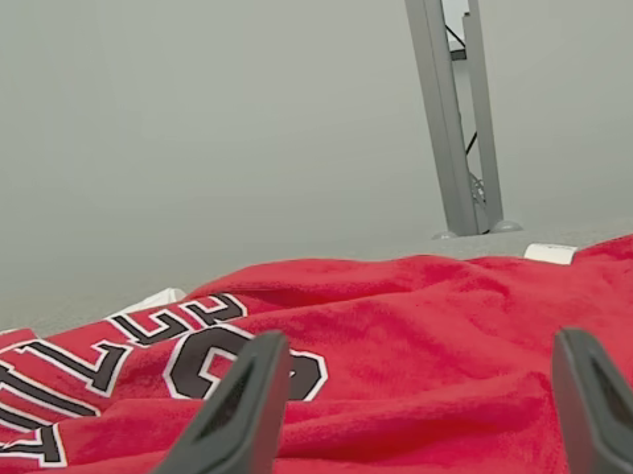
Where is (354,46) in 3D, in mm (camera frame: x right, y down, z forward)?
(41, -197, 698)

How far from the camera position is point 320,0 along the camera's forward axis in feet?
2.253

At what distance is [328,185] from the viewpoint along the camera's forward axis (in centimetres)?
76.9

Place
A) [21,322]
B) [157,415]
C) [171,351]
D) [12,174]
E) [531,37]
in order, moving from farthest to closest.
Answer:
[12,174]
[531,37]
[21,322]
[171,351]
[157,415]

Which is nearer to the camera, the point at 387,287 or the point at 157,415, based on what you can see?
the point at 157,415

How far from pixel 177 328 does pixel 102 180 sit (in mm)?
540

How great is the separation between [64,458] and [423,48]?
54.2 cm

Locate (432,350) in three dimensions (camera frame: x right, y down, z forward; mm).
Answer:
(52, 51, 287)

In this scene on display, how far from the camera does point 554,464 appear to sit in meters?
0.212

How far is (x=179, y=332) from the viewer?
0.336 metres

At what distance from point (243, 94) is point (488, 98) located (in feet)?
0.872

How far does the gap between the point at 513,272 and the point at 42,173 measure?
2.217 ft

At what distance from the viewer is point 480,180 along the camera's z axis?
2.430 ft

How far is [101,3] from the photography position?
29.12 inches

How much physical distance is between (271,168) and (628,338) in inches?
21.49

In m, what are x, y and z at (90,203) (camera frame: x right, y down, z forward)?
(-0.273, -0.038, 0.851)

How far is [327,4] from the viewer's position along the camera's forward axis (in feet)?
2.256

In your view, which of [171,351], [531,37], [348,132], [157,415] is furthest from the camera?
[348,132]

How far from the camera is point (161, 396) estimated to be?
311 millimetres

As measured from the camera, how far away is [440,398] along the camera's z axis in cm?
24.0

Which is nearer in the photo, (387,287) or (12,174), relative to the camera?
(387,287)

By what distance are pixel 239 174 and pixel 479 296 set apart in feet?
1.693

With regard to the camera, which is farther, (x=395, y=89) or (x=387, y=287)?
(x=395, y=89)
